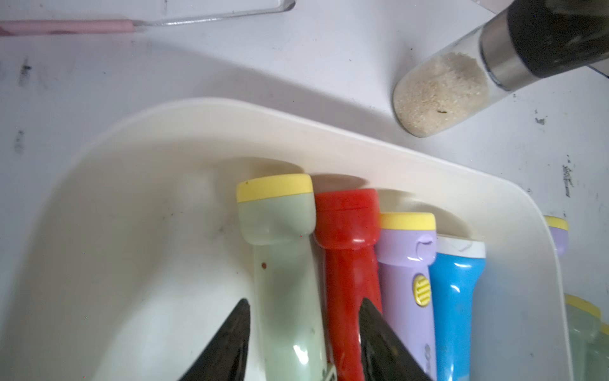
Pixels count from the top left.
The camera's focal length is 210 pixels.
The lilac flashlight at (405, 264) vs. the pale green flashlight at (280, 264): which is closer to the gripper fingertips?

The pale green flashlight

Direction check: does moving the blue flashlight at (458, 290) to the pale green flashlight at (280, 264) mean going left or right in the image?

Left

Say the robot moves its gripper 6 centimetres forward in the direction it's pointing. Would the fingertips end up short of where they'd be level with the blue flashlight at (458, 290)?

No

